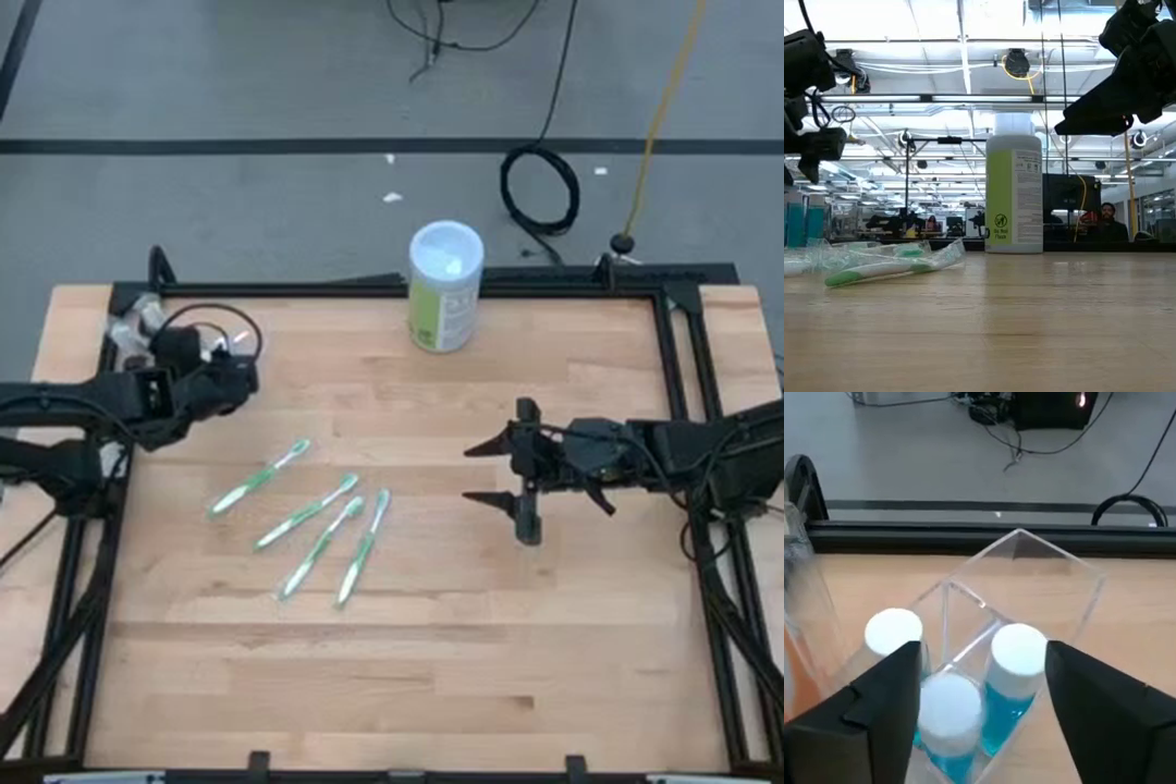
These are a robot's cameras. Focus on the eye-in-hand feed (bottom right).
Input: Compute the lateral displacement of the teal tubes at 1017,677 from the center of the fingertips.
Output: Right by 1.4 cm.
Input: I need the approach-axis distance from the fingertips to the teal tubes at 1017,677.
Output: 1.4 cm.
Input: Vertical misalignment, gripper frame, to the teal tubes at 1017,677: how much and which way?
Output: Down by 1.8 cm.
